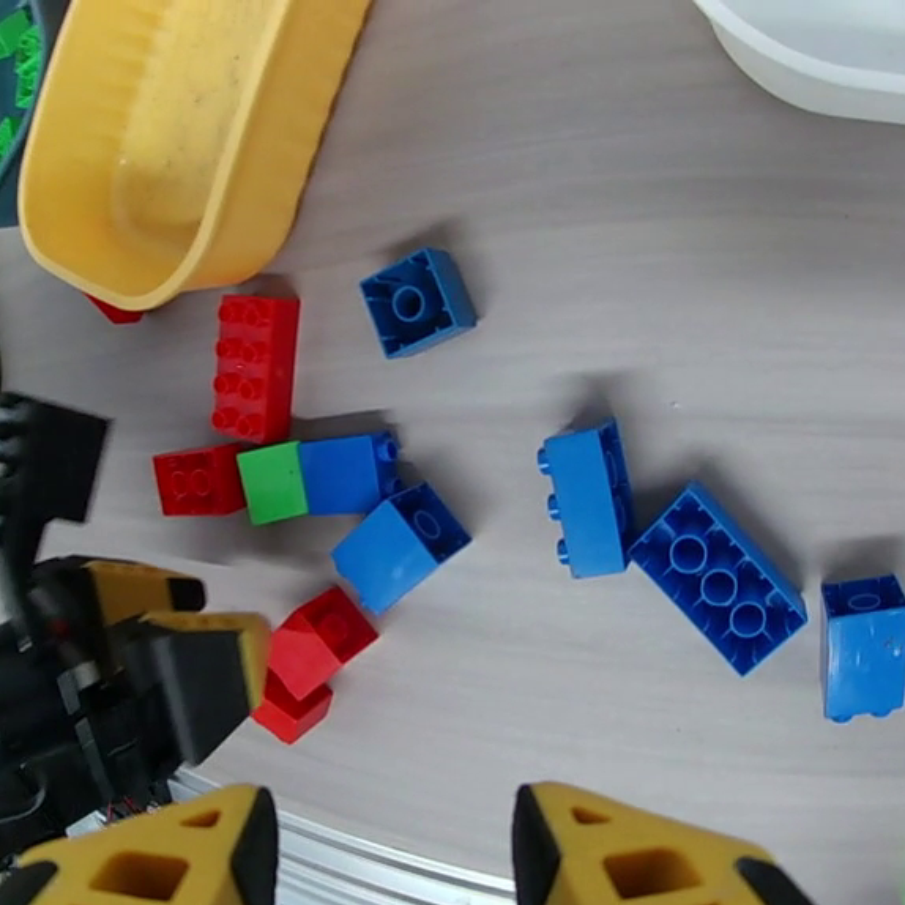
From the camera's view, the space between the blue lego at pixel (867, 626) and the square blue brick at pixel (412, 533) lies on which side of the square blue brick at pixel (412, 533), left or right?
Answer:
Right
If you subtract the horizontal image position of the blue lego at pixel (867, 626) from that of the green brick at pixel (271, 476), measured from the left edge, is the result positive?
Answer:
No
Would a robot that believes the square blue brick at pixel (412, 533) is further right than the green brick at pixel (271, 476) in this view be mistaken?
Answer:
No
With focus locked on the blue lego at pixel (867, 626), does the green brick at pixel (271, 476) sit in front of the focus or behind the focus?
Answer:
Behind the focus
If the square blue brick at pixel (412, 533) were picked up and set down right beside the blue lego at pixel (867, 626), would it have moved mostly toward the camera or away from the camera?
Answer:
Toward the camera
